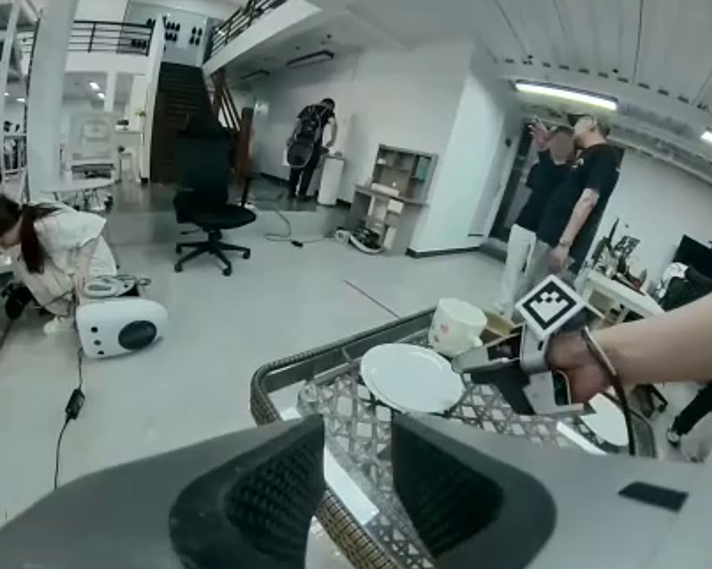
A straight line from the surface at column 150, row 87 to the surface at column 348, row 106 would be 297 centimeters long.
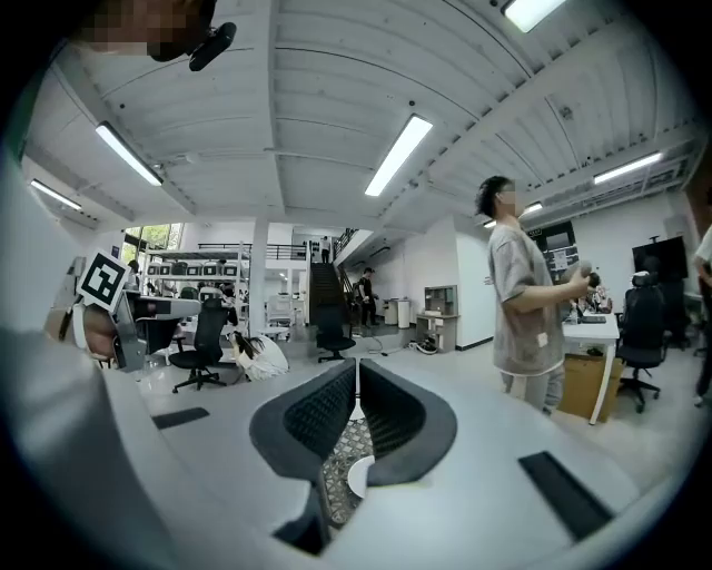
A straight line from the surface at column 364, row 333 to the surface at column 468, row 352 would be 223 centimeters long.
